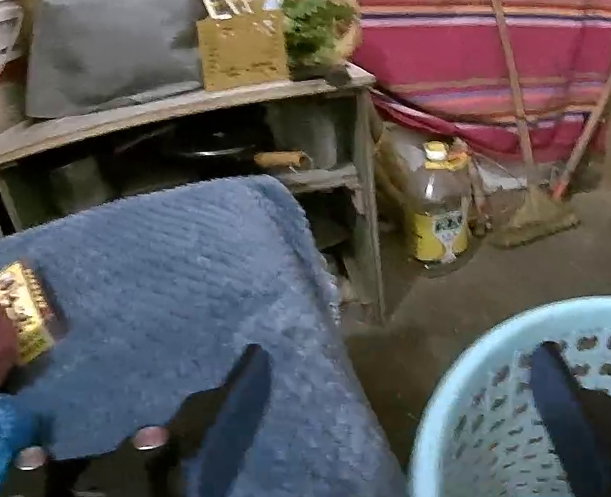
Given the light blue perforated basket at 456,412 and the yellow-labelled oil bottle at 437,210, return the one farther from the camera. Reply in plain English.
Of the light blue perforated basket at 456,412 and the yellow-labelled oil bottle at 437,210, the camera is farther from the yellow-labelled oil bottle.
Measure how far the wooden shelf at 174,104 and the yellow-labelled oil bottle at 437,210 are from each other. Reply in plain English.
The direct distance between the wooden shelf at 174,104 and the yellow-labelled oil bottle at 437,210 works out to 661 millimeters.
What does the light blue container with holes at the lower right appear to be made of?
It appears to be made of plastic.
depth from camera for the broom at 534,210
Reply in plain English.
The scene depth at the broom at 534,210 is 1190 millimeters.
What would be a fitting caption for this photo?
A gripper's view of a cluttered room with a cloth-covered surface and old shelving.
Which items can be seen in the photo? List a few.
Blue fabric, perforated basket, shelf, large bottle, broom, striped cloth
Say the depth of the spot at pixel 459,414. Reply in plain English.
Relative to the camera, the spot at pixel 459,414 sits at a depth of 199 millimeters.
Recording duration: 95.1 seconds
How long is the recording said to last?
The recording lasts 95.1 seconds.
